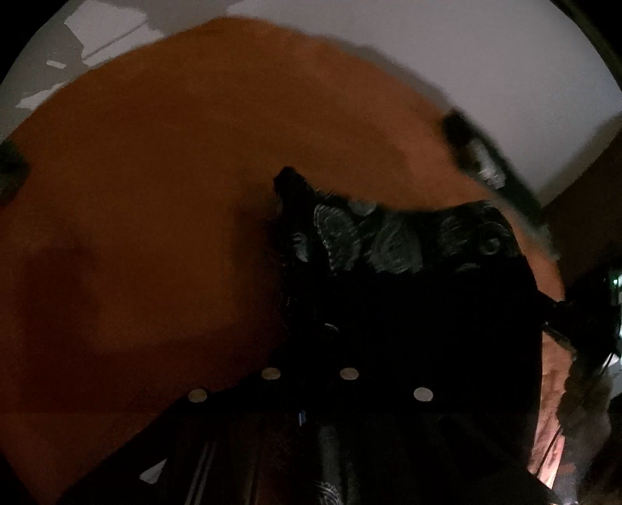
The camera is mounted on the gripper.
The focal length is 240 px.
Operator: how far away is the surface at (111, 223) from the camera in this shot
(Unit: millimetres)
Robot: around 116mm
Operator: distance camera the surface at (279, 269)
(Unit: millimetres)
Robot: around 150mm
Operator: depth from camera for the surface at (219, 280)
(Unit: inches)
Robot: around 5.2in
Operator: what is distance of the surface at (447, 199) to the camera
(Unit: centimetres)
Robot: around 27.1cm
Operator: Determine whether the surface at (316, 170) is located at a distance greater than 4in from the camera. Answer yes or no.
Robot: yes
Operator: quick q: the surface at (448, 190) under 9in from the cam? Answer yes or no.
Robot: no
